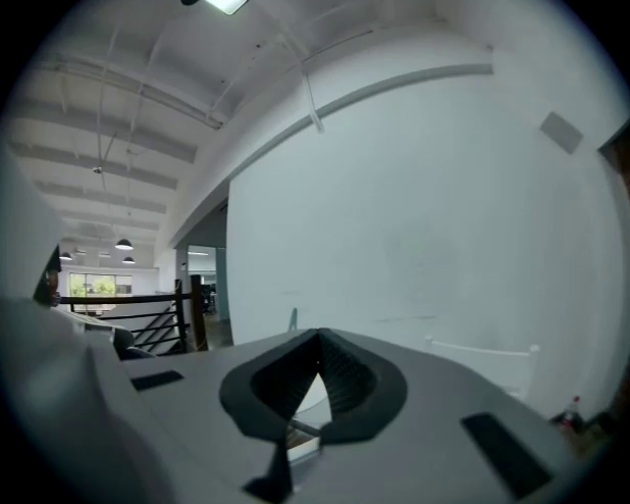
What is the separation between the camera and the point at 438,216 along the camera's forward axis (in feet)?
1.637

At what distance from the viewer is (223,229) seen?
154.48 inches

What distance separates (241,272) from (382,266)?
3.254 feet

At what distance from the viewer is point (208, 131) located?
1.865 metres

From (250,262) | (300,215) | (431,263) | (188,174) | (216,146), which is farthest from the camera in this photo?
(188,174)

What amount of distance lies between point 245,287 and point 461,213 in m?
1.319

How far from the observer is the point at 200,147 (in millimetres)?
2171

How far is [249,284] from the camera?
104.9 centimetres

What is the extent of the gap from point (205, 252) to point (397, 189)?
17.163 ft

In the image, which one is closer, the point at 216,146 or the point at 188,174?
the point at 216,146

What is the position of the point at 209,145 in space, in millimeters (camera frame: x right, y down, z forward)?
(-1698, -1701, 1907)

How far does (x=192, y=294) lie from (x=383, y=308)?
2.314 meters

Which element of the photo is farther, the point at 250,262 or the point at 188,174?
the point at 188,174

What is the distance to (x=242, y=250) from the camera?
112.5cm

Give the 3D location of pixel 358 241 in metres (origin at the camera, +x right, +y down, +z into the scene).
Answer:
(0.194, -0.048, 0.670)

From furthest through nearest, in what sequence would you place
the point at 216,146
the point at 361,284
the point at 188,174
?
the point at 188,174 > the point at 216,146 > the point at 361,284

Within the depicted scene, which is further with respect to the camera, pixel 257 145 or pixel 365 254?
pixel 257 145

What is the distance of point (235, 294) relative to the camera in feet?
3.727

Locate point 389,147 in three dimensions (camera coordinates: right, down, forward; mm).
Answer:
(357, -505, 611)

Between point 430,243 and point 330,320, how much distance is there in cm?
56.2

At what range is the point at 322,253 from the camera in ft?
2.494

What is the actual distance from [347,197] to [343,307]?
525 millimetres

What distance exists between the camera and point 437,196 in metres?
0.502
